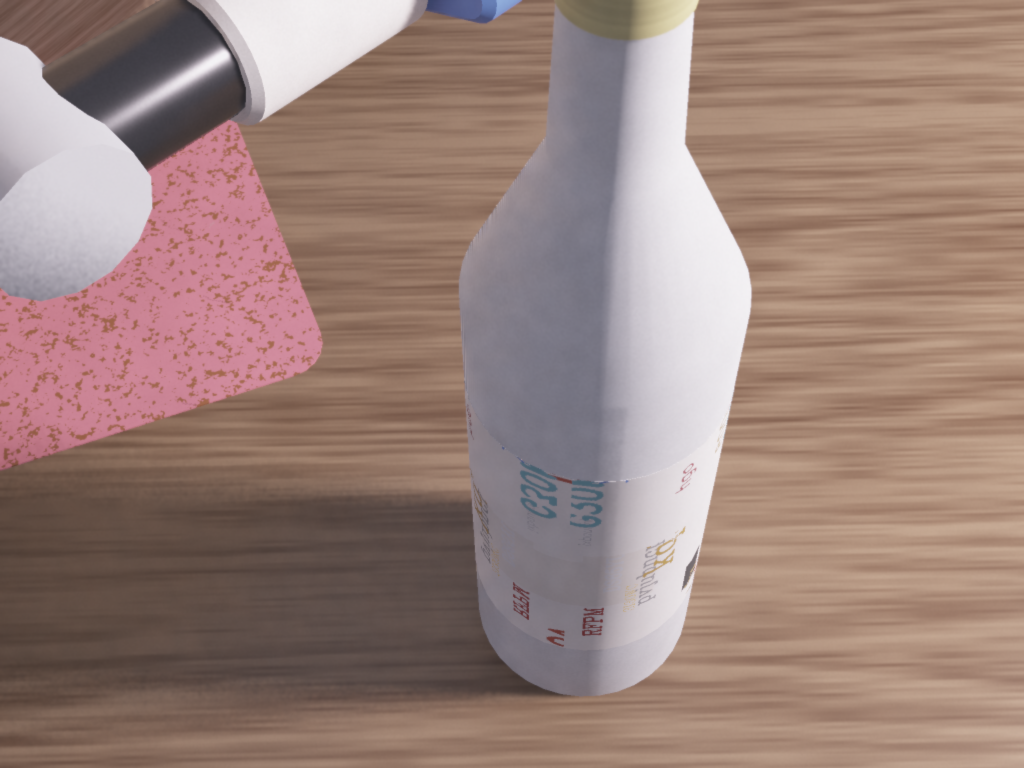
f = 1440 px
farther item, pixel (640,477) vs pixel (902,345) - Pixel (902,345).
measured depth of pixel (552,66) - 30.9 cm.
pixel (324,395)/pixel (526,615) closer to camera - Pixel (526,615).
pixel (667,44) camera depth - 29.2 cm.
sensor-to-pixel (735,210) distance - 63.4 cm.
